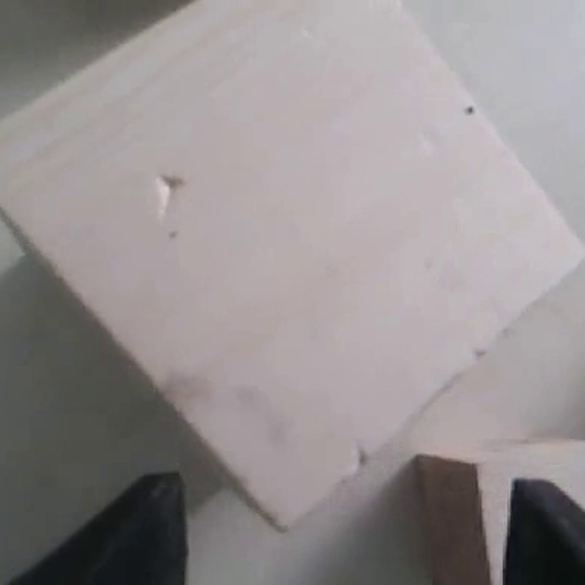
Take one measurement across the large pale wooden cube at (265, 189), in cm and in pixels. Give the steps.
True size ≈ 8.0 cm
Edges: (140, 36), (432, 395)
Size in pixels = √((432 − 140)² + (395 − 36)²) = 463 px
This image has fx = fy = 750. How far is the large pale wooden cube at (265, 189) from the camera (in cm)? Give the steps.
Distance = focal length × true size ÷ size in pixels = 750 × 8.0 ÷ 463 = 13.0 cm
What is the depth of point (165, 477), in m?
0.11
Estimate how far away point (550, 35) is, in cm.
24.7
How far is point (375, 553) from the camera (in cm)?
21.0
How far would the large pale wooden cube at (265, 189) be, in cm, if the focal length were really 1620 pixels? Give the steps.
Distance = focal length × true size ÷ size in pixels = 1620 × 8.0 ÷ 463 = 28.0 cm
